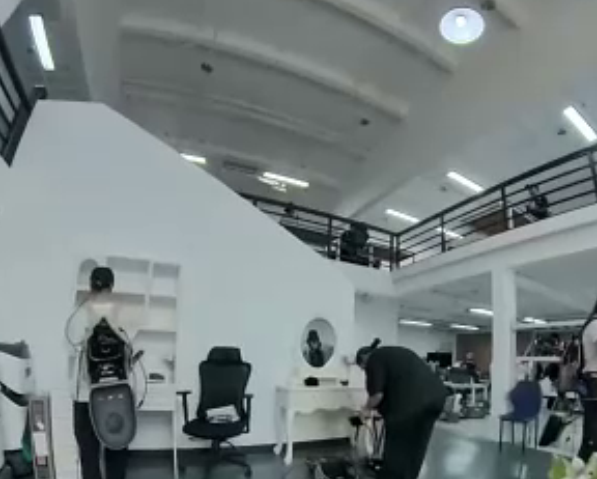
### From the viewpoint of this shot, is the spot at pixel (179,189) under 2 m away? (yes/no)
No.

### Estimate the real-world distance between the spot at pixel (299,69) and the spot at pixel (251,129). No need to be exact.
Around 1.8 m, point to point.

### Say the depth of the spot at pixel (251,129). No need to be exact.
Somewhere near 6.8 m.

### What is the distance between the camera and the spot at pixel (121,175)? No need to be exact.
Close to 3.1 m.

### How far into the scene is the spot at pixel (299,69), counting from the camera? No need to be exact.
Its depth is about 5.4 m.

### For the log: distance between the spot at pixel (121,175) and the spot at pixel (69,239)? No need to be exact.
About 0.8 m, straight-line.

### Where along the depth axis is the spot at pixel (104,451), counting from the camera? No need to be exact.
The spot at pixel (104,451) sits about 1.7 m away.

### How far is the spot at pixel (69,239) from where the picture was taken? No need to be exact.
The camera is 2.7 m from the spot at pixel (69,239).

